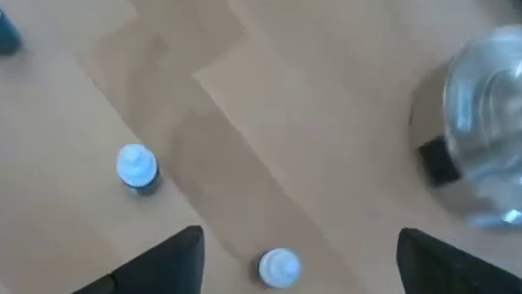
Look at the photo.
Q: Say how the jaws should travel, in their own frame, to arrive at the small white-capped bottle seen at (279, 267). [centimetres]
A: Left: 0.5 cm, down: 4.3 cm and forward: 5.8 cm.
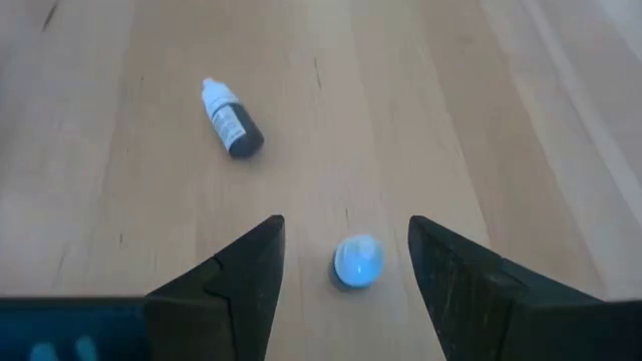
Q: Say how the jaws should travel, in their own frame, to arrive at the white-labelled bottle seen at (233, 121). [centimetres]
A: Left: 5.3 cm, up: 2.6 cm and forward: 6.2 cm.
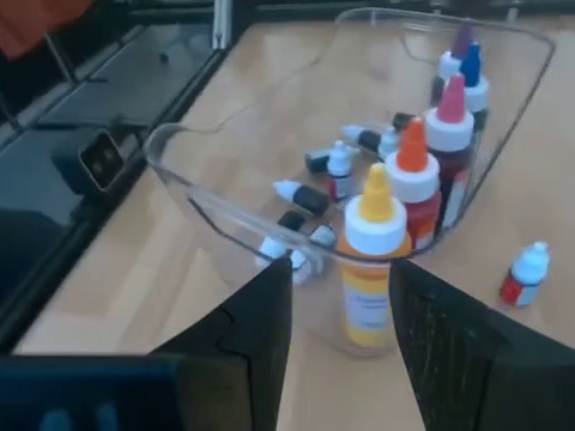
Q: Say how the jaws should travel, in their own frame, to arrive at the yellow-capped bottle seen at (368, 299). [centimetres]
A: Right: 1.6 cm, down: 4.5 cm and forward: 6.0 cm.
